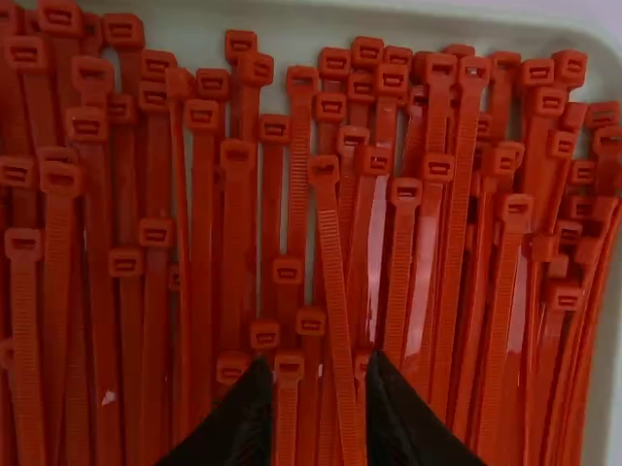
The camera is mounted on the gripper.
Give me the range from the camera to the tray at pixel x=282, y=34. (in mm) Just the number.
111
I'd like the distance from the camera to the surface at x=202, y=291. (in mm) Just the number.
112
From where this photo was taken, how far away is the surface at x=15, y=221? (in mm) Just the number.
101
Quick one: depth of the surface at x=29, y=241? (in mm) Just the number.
101
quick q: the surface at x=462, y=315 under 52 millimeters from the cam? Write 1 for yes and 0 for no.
0
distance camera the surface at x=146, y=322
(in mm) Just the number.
111
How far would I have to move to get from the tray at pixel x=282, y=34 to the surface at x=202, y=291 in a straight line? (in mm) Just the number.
80
